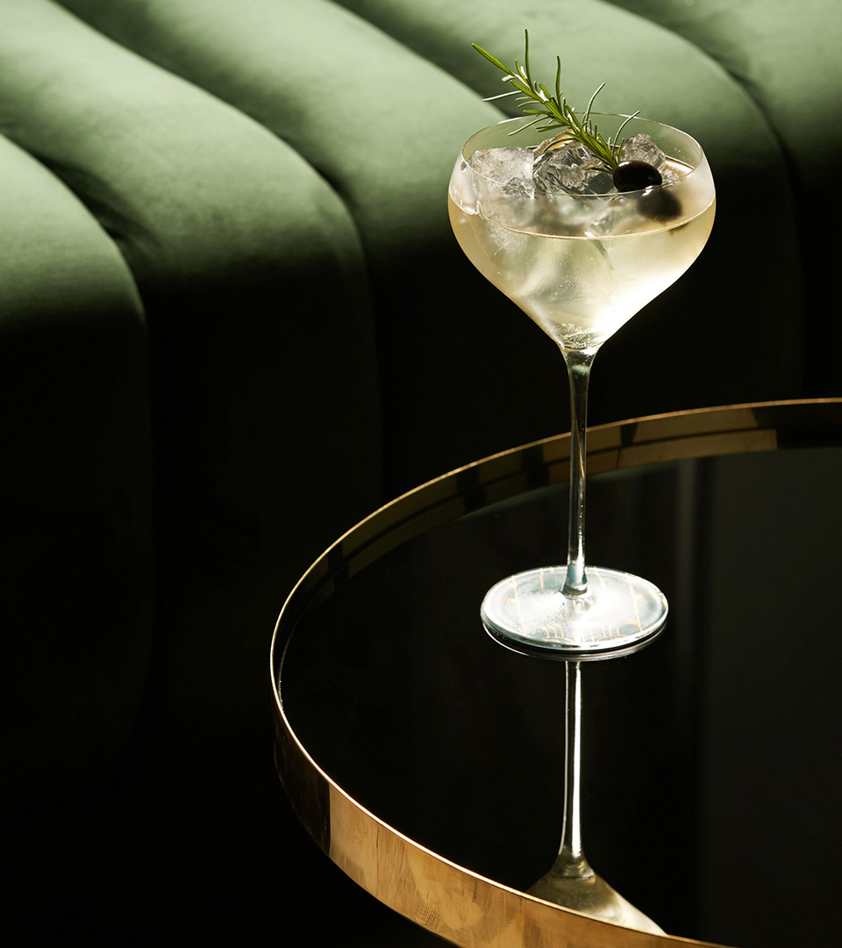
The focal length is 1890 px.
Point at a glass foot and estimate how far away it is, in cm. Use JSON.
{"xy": [573, 617], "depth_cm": 76.7}
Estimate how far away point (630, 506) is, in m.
0.88
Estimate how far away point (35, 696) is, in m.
1.02
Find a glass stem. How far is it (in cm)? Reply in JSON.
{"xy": [577, 469], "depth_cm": 76.4}
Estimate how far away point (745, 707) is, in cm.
72.6
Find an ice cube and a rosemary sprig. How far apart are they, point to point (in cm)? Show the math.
Ice cube: at (570, 170), depth ~ 71.0 cm
Rosemary sprig: at (555, 108), depth ~ 73.8 cm
Offset in the image plane ~ 2.9 cm
Depth offset = 73.8 - 71.0 = 2.8 cm
Distance = sqrt(offset in the image plane**2 + depth offset**2) = sqrt(2.9**2 + 2.8**2) = 4.0 cm
